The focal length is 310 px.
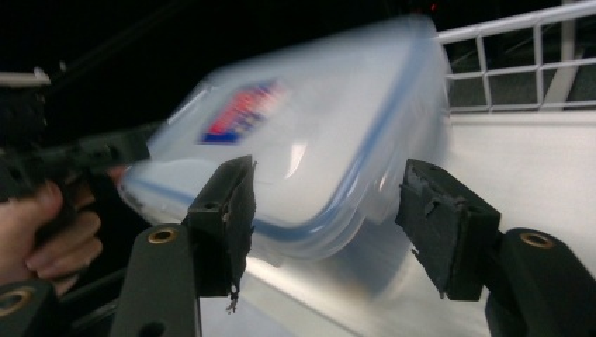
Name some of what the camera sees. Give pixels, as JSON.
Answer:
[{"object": "container", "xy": [309, 132]}]

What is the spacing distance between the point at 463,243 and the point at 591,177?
11.8 cm

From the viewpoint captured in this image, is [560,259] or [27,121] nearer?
[560,259]

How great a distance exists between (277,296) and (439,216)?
0.35 m

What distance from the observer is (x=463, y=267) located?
0.223 feet

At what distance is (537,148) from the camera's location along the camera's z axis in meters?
0.16

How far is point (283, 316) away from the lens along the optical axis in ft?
1.21

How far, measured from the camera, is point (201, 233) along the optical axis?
69 millimetres

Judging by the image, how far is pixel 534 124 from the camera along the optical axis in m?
0.17

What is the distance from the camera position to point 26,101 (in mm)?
247

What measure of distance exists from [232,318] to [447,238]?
413mm

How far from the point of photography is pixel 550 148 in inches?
6.09

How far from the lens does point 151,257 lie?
58 mm

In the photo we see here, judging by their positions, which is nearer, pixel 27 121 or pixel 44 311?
pixel 44 311

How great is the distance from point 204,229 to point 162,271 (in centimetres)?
1.5

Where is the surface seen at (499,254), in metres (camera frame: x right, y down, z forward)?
(0.042, 0.018, 0.064)

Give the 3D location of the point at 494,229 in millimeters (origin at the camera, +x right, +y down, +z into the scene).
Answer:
(42, 13, 65)

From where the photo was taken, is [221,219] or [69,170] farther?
[69,170]
